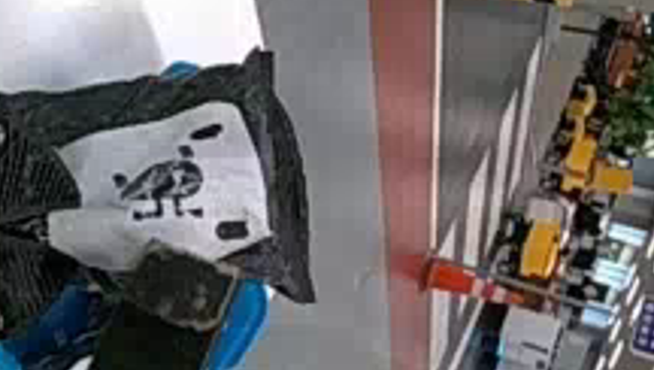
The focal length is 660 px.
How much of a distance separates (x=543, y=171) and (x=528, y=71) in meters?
3.154

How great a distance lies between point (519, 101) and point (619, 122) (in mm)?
4126

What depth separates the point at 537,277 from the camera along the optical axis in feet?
28.889

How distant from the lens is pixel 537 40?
7.094 metres

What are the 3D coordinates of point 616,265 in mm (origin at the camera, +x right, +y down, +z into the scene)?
(4305, 1220, 10030)

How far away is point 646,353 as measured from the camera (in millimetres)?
4437

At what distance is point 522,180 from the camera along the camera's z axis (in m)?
8.963

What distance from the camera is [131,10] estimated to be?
490 mm

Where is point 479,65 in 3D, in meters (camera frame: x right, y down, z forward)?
(1.139, -0.893, 5.091)

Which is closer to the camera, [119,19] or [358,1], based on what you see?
[119,19]

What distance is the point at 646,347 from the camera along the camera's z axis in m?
4.463

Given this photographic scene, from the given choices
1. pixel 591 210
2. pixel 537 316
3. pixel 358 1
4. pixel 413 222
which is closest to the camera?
pixel 358 1

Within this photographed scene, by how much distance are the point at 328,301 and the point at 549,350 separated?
636.2 centimetres

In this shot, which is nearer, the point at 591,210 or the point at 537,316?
the point at 537,316

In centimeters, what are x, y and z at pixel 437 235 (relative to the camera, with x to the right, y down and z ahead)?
(88.8, 41.5, 539.6)

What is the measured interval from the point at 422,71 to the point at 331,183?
1141mm

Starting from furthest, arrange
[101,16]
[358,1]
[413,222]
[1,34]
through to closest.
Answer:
1. [413,222]
2. [358,1]
3. [101,16]
4. [1,34]

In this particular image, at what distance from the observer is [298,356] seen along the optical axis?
3.279 meters

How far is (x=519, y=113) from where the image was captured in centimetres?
728.6

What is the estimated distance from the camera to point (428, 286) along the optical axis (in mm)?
5501

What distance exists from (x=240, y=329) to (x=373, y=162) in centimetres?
293.0

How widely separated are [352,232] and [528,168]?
6.091m
